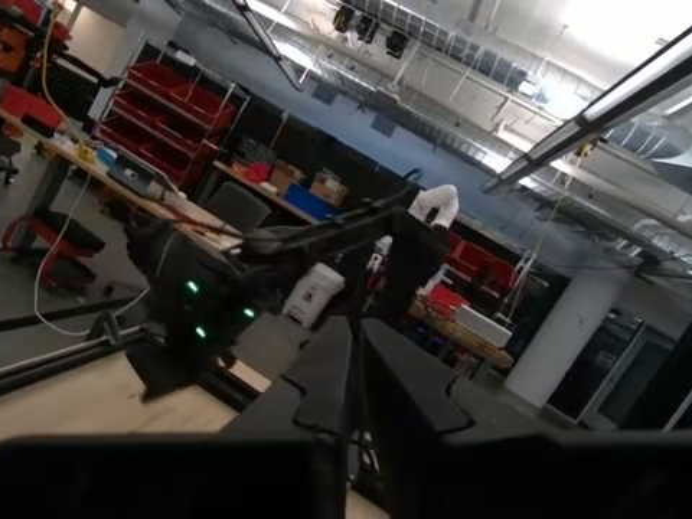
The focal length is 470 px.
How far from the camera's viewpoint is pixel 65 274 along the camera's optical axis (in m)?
2.806

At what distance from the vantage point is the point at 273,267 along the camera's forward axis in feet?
1.854

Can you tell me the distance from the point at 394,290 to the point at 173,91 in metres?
4.996

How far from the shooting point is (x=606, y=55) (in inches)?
125.82

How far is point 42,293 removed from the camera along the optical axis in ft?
8.578

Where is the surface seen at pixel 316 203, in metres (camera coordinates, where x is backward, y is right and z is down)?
(-4.664, -0.304, -0.552)

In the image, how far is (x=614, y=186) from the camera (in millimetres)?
4000

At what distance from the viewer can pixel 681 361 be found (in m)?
0.666

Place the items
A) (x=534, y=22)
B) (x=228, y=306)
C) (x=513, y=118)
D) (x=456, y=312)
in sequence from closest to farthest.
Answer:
(x=228, y=306)
(x=456, y=312)
(x=534, y=22)
(x=513, y=118)

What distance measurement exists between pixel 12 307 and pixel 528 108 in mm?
3964

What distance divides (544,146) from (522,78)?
1.839ft

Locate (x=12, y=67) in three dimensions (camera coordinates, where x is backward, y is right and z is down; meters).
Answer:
(-2.615, -1.975, -1.140)

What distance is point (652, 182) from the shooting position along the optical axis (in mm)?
3949

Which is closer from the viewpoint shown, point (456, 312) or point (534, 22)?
point (456, 312)

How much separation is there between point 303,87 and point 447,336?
3762mm

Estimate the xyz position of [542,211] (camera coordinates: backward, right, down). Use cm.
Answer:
(-519.5, 212.0, -52.1)

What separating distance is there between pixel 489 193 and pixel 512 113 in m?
1.092

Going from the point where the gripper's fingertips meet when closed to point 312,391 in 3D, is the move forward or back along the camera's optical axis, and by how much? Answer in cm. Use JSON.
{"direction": "back", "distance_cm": 4.0}

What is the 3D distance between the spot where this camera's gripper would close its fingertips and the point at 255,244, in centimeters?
49.7

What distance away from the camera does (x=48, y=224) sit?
281.3cm

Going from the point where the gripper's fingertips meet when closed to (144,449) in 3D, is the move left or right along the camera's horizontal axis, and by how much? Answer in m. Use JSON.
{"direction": "left", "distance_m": 0.018}

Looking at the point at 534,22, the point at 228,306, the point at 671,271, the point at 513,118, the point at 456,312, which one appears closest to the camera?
the point at 228,306

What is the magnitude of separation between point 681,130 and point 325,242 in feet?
11.886

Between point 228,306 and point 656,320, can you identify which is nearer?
point 228,306

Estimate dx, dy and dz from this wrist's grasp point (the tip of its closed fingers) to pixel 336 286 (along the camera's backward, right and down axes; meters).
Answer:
(-4.195, -0.097, 0.227)

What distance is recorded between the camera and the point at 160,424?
0.629 m

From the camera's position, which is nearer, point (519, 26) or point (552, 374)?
point (519, 26)
